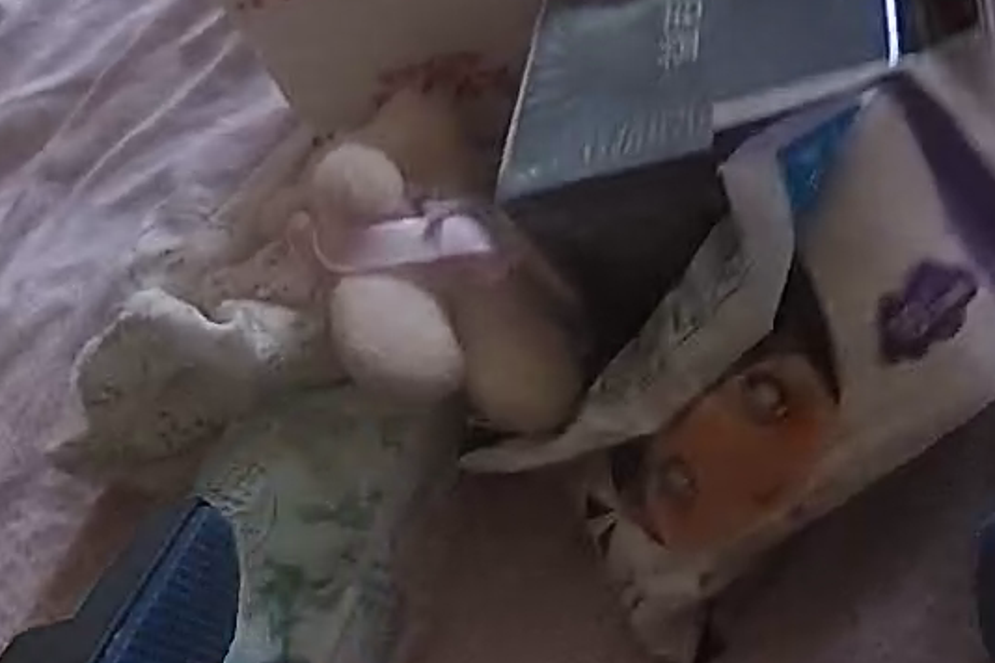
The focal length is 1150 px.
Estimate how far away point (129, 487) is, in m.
0.263
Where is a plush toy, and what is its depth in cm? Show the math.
Pixel: (436, 295)
Endpoints: (338, 144), (513, 435)
Apparent size = √((513 − 338)² + (435 − 144)²) = 340 px
Actual size ≈ 6.8 cm
Distance = focal length × actual size / apparent size = 1150 × 6.8 / 340 = 23.0 cm
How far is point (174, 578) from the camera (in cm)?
10.0
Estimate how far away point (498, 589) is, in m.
0.218
